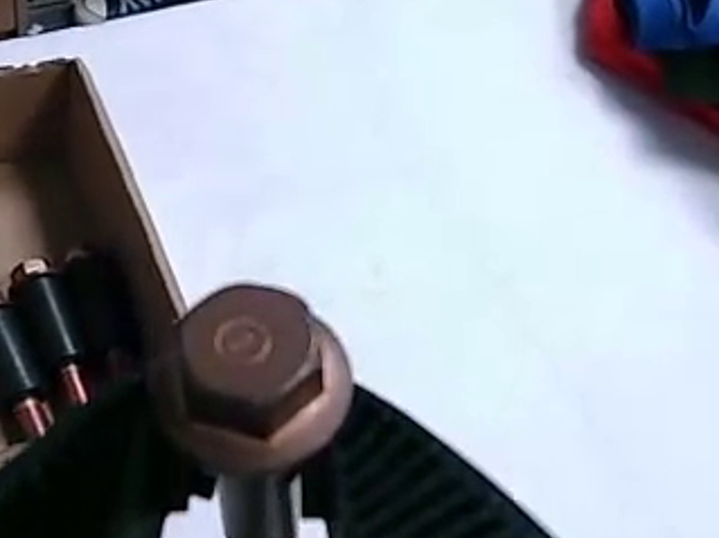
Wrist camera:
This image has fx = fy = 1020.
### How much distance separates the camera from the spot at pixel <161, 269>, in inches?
13.4 inches

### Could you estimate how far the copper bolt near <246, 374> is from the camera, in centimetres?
11.0 centimetres

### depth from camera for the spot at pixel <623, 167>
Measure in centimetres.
48.5 centimetres

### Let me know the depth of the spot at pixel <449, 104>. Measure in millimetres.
486 millimetres

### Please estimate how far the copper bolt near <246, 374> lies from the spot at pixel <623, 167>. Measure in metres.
0.403 metres

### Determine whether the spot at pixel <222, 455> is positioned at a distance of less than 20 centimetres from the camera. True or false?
True

